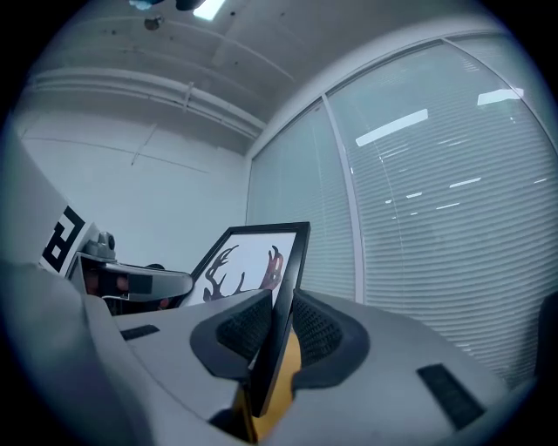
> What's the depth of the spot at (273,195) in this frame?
1.168 m
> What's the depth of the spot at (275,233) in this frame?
0.166 m
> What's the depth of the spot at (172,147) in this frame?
1.284 m
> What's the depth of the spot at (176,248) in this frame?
1.180 m
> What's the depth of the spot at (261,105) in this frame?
1.782 m
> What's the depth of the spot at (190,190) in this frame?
1.369 m
